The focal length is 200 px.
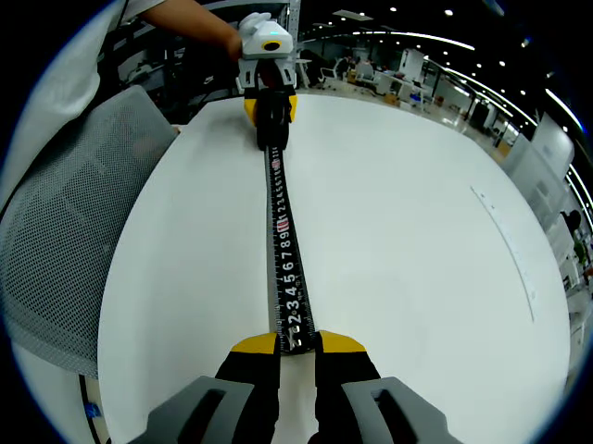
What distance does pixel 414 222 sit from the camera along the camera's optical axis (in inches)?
7.40

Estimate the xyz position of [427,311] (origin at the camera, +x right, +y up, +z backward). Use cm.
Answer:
(11.1, -6.5, -13.3)

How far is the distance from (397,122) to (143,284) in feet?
1.898

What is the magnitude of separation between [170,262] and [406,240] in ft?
0.730

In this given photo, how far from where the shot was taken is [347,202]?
20.4cm

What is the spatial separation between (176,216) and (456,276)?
11.86 inches

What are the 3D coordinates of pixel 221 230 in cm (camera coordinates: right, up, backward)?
(-7.1, 0.4, -17.2)

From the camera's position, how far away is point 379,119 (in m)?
0.393

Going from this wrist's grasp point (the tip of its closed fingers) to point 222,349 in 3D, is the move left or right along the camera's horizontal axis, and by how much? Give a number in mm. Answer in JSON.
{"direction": "left", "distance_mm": 57}

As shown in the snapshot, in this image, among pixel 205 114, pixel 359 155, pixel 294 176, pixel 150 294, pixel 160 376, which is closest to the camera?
pixel 160 376

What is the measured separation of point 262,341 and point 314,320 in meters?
0.051

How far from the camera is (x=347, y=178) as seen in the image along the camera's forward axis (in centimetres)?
23.1

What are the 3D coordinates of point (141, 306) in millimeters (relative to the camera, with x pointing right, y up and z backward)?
(-133, -60, -119)

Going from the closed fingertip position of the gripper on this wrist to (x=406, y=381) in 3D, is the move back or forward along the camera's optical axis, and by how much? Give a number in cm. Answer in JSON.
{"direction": "back", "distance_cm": 2.5}

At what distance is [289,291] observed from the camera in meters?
0.140

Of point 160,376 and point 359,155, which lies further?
point 359,155

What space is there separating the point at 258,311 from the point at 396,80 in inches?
194.12

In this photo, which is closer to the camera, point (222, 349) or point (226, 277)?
point (222, 349)

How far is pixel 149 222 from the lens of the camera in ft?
0.568

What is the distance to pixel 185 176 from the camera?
0.226 meters

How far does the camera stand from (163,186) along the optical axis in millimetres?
212

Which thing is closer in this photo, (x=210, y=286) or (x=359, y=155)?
(x=210, y=286)

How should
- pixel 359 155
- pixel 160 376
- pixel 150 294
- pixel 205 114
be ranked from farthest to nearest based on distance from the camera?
pixel 205 114, pixel 359 155, pixel 150 294, pixel 160 376

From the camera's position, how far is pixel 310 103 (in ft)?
1.461

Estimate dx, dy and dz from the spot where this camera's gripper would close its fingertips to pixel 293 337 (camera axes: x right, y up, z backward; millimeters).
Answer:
(-8, -2, 14)

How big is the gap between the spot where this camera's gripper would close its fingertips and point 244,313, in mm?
44

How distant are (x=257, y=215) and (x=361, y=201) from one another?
0.112 meters
